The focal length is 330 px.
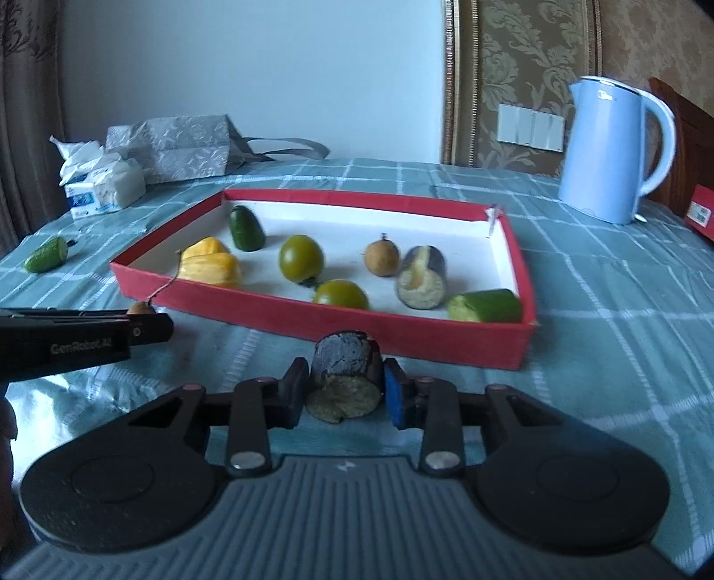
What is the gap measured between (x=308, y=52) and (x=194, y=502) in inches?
33.78

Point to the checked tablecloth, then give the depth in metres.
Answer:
[625, 335], 0.191 metres

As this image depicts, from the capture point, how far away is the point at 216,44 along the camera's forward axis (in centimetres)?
65.8

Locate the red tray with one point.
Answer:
[513,353]

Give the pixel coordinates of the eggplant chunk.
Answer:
[346, 373]

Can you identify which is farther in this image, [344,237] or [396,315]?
[344,237]

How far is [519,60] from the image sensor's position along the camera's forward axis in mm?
546

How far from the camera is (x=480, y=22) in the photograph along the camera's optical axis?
1.689ft

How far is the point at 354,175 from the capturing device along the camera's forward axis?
0.538 metres

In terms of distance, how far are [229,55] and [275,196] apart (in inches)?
24.46

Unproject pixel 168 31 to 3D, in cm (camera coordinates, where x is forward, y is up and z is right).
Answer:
(63.1, 71.3, -49.6)

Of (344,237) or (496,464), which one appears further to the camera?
(344,237)

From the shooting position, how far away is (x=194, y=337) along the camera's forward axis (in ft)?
0.677

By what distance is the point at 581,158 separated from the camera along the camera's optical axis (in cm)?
41.1

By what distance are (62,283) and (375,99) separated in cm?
72.6

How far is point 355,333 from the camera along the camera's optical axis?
13.7 centimetres

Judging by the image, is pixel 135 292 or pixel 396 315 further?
pixel 135 292

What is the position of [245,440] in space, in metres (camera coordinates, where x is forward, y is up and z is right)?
(0.063, -0.033, -0.021)

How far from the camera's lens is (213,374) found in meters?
0.180

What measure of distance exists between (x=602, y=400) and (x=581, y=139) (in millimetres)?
461
